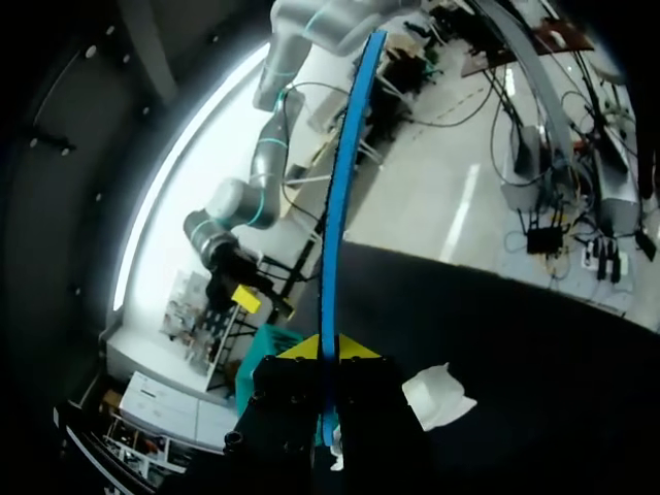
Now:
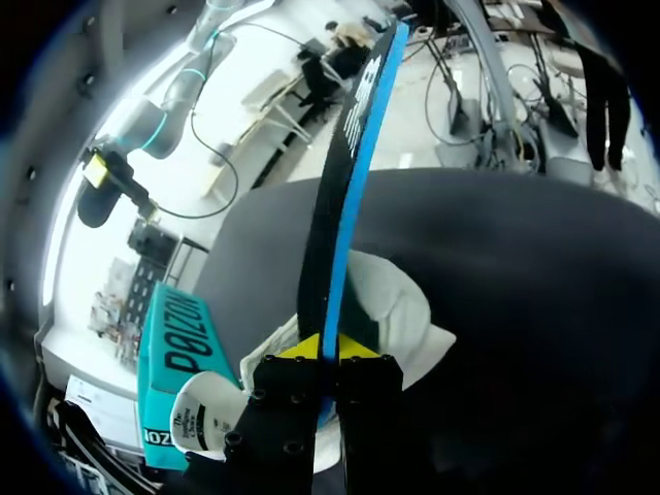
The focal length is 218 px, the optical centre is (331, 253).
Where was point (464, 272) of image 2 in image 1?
[491, 365]
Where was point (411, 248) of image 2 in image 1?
[467, 342]
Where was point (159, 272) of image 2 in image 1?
hidden
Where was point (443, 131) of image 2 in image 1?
[508, 170]
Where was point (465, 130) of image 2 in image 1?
[527, 166]
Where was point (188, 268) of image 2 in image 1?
hidden
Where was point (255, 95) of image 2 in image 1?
[318, 115]
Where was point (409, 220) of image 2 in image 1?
[469, 321]
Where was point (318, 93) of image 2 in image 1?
[380, 111]
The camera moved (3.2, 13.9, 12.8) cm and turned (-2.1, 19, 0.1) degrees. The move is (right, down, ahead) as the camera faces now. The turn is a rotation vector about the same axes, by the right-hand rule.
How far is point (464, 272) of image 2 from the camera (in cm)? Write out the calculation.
In image 1: (491, 365)
Lens distortion: too large to triangulate
Depth ≈ 16.9 cm
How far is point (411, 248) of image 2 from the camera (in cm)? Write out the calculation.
In image 1: (467, 342)
Lens distortion: too large to triangulate
Depth ≈ 21.7 cm
